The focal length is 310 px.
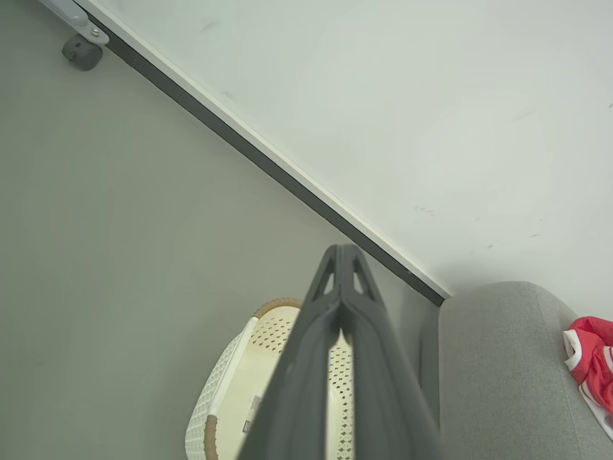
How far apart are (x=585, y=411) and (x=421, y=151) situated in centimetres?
52.2

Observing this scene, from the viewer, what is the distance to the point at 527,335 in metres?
0.509

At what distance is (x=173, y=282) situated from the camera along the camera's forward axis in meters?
0.508

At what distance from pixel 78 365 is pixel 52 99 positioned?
43.2 centimetres

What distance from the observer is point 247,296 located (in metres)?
0.569

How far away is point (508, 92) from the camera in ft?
1.645

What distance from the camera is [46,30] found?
596 mm

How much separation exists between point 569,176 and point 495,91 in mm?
239

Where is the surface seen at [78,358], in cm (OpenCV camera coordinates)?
(-28.2, 16.0, 39.5)

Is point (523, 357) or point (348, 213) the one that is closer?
point (523, 357)

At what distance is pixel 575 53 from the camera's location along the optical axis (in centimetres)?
43.7

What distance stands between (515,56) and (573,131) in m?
0.181

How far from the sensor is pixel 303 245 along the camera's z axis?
707 mm

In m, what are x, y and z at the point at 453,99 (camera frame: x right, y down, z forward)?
(0.266, -0.236, 0.537)

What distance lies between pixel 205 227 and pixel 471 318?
56.8cm

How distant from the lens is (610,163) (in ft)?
1.682

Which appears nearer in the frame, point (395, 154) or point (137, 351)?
point (137, 351)

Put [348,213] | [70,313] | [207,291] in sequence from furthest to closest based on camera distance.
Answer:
[348,213] > [207,291] > [70,313]

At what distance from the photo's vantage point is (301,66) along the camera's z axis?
0.578m

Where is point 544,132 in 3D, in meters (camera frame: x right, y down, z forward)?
(0.436, -0.181, 0.520)

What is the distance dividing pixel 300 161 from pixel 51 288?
486 millimetres

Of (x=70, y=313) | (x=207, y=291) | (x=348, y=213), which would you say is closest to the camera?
(x=70, y=313)
